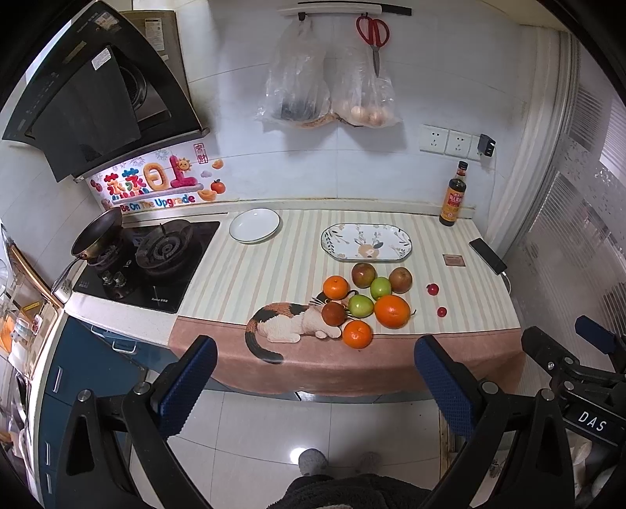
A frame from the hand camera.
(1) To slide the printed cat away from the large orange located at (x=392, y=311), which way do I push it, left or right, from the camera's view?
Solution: left
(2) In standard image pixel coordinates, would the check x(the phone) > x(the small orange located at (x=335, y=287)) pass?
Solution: yes
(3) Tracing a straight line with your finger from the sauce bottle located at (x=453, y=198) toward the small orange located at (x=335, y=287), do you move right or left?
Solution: left
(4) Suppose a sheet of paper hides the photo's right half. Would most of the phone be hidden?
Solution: yes
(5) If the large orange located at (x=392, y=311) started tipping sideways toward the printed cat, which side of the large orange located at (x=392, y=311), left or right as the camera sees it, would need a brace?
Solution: left
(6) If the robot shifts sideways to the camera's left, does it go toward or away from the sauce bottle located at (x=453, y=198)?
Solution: away from
